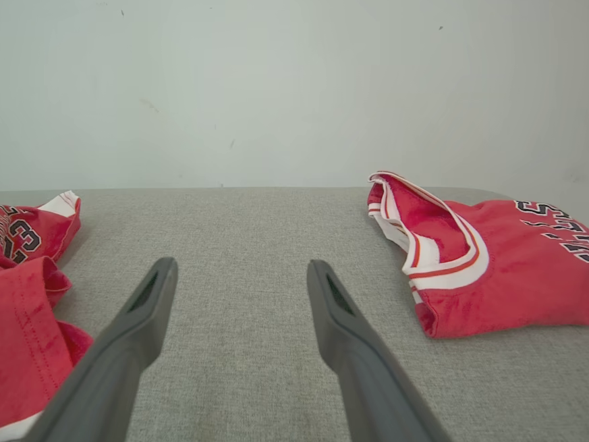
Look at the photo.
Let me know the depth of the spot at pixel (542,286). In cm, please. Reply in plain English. By my estimate, the spot at pixel (542,286) is 24.4 cm from the camera.
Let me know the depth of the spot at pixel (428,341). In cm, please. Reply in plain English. By my estimate, the spot at pixel (428,341) is 22.2 cm from the camera.
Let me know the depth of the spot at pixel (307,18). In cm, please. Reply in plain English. By my estimate, the spot at pixel (307,18) is 57.3 cm from the camera.
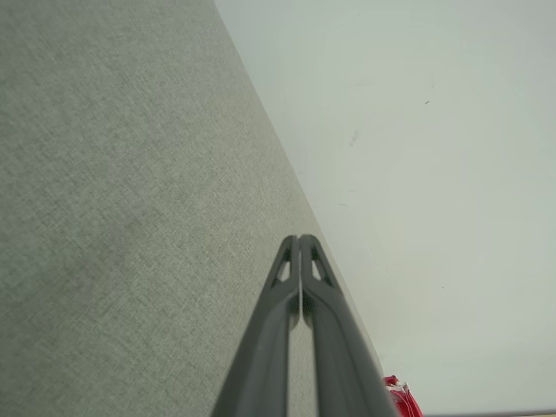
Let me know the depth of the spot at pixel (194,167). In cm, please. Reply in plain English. By my estimate, the spot at pixel (194,167) is 19.1 cm from the camera.
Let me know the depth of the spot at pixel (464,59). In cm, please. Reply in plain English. By my estimate, the spot at pixel (464,59) is 49.2 cm from the camera.
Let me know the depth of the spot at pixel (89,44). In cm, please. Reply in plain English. By my estimate, the spot at pixel (89,44) is 14.4 cm from the camera.
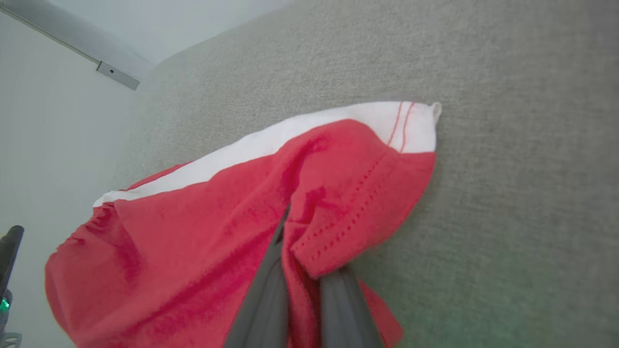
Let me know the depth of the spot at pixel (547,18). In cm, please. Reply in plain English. By my estimate, the spot at pixel (547,18) is 11.1 cm from the camera.
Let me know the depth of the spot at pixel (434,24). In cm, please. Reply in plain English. By my estimate, the spot at pixel (434,24) is 14.5 cm from the camera.
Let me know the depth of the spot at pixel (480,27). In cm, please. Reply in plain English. By my estimate, the spot at pixel (480,27) is 12.8 cm from the camera.
